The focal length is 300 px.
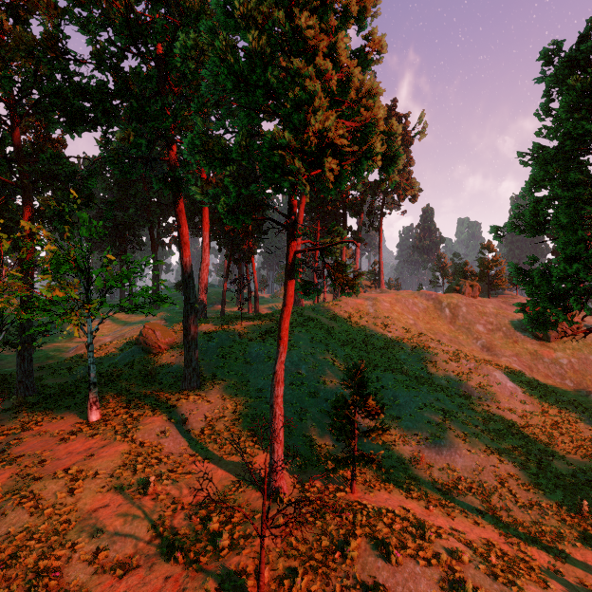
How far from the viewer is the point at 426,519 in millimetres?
14113

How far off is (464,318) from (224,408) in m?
34.8

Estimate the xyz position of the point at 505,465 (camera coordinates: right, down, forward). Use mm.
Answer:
(13420, 10859, 19424)

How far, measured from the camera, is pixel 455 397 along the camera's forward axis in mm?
25627

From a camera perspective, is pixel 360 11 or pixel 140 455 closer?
pixel 360 11

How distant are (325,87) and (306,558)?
628 inches

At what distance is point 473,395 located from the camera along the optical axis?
2664 centimetres

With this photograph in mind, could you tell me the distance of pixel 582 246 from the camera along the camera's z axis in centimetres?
1111

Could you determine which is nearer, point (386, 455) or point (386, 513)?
point (386, 513)

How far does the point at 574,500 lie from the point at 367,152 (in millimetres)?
23055

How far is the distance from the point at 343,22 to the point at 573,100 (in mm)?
9897

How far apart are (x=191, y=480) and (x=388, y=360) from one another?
2138 cm

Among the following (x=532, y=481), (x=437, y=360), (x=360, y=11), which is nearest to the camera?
(x=360, y=11)

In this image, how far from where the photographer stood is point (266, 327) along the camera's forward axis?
2942 cm

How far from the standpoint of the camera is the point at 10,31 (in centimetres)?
1909

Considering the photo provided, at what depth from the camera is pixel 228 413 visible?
743 inches

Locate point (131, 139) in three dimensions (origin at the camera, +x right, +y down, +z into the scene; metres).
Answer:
(-7.65, -7.25, 14.13)

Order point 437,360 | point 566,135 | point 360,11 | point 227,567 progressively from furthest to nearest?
point 437,360, point 566,135, point 360,11, point 227,567

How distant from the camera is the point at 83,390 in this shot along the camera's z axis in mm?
21754

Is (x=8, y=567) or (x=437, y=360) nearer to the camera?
(x=8, y=567)

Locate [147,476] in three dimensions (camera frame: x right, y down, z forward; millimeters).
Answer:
(-6057, 7376, 12411)

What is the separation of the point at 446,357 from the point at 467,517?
1806cm

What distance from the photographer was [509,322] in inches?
1559
